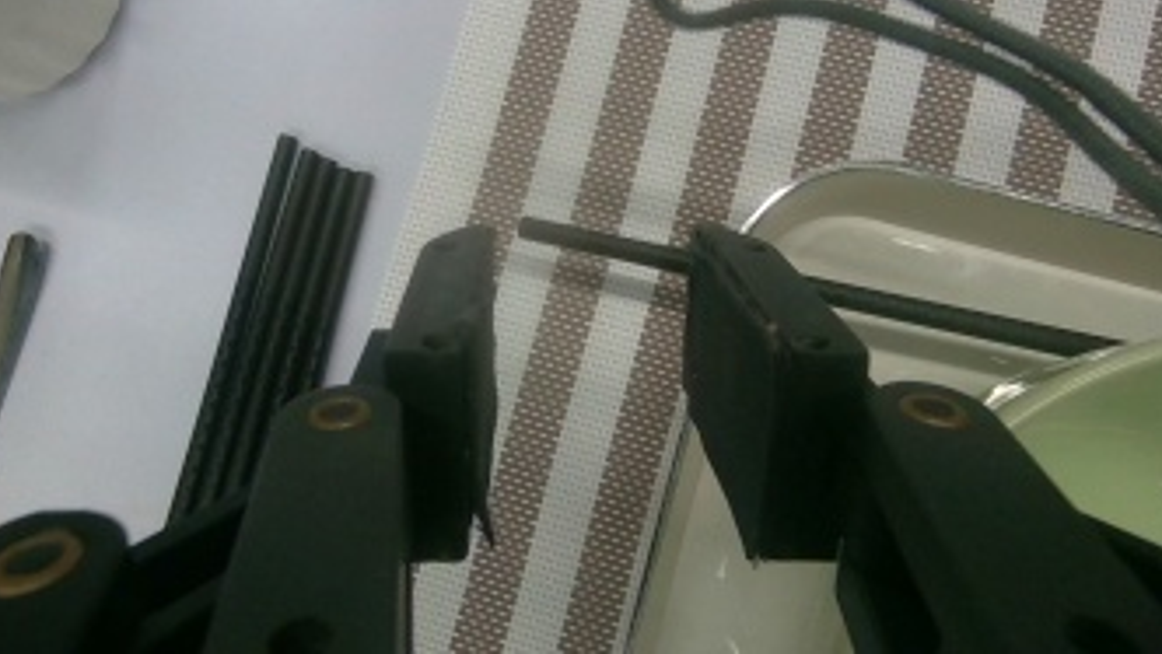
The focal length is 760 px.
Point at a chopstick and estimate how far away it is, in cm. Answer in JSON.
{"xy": [309, 208], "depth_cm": 17.7}
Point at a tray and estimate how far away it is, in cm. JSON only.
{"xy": [897, 229], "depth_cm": 16.6}
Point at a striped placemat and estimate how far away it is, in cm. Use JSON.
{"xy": [624, 127], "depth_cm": 17.5}
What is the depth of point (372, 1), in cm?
18.4
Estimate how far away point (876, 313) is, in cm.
15.8
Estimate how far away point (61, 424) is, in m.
0.18
